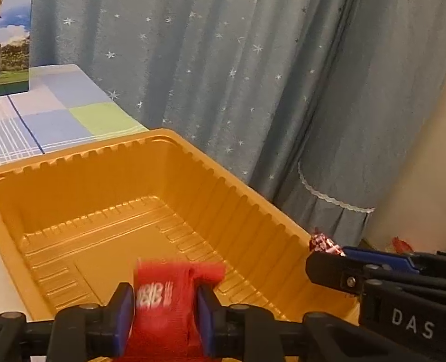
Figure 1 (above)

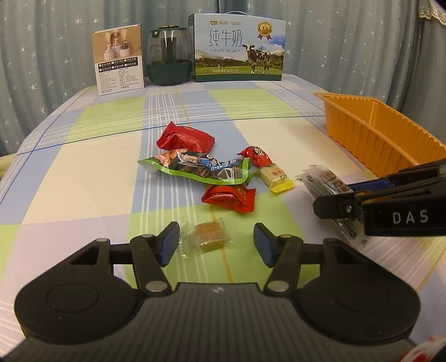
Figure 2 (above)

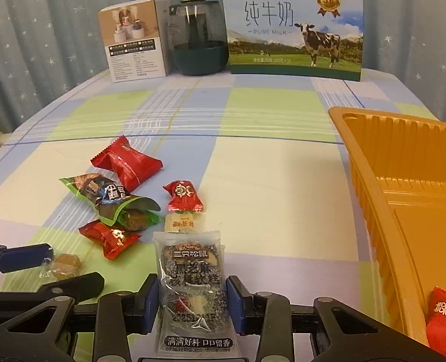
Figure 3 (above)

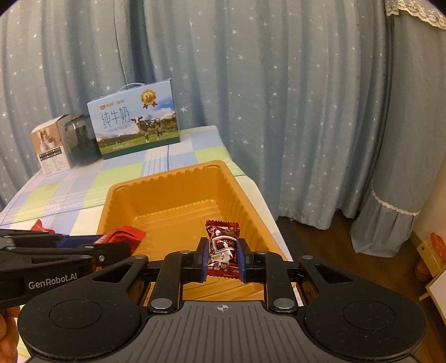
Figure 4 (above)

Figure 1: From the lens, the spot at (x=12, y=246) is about 19.4 centimetres away.
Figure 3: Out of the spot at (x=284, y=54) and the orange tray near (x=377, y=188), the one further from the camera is the spot at (x=284, y=54).
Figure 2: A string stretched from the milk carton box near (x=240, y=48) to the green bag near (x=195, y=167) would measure 46.6 centimetres.
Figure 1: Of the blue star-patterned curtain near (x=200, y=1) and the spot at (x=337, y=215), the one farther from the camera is the spot at (x=337, y=215).
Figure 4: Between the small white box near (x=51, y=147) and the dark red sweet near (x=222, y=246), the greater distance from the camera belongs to the small white box.
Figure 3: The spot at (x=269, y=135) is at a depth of 33.9 centimetres.
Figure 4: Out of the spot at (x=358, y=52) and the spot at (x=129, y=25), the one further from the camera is the spot at (x=358, y=52).
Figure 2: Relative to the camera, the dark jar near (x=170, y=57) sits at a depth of 47.1 centimetres.
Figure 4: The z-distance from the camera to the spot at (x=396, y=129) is 69.6 centimetres.
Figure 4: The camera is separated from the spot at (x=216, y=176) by 37.1 centimetres.
